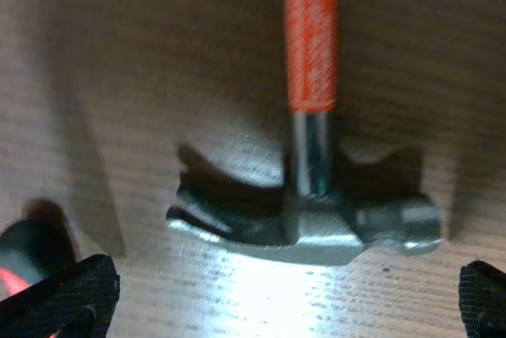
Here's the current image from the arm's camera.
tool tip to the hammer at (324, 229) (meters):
0.021
